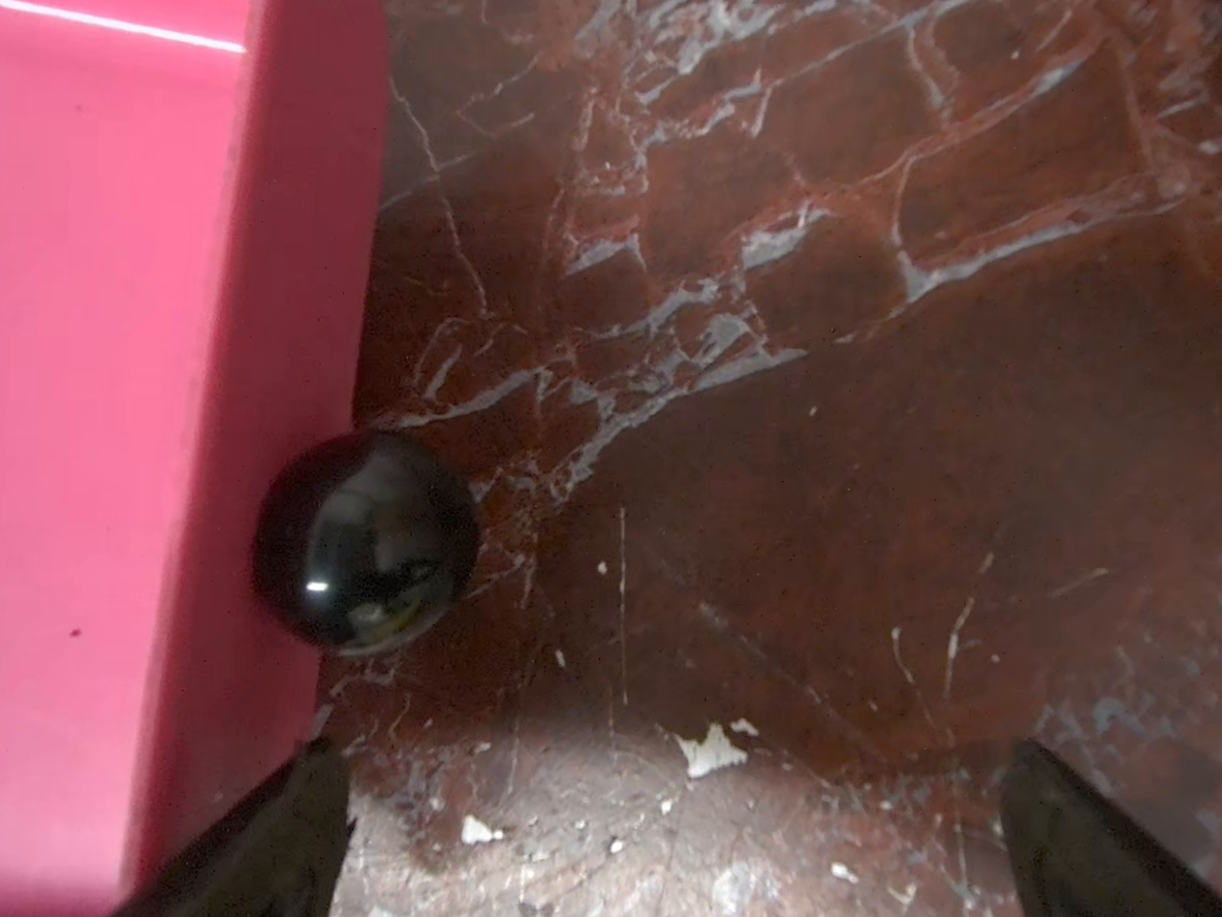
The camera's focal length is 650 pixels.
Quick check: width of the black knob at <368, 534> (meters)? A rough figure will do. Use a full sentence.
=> The black knob at <368, 534> has a width of 0.03 meters.
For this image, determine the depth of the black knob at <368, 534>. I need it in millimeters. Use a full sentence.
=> From the viewpoint of this photo, the black knob at <368, 534> is 86 millimeters away.
